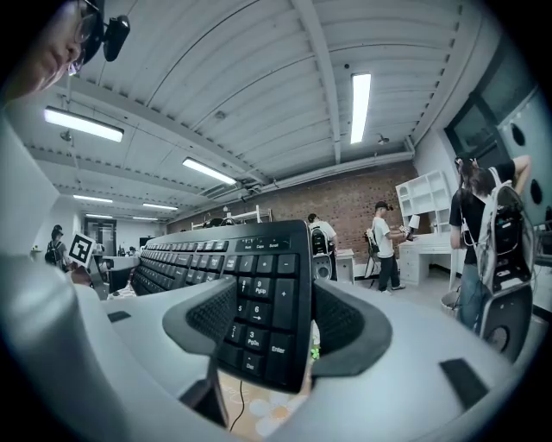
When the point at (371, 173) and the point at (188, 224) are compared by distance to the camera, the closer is the point at (371, 173).
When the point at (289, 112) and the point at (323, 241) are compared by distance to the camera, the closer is the point at (289, 112).
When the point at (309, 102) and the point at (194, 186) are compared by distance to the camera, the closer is the point at (309, 102).
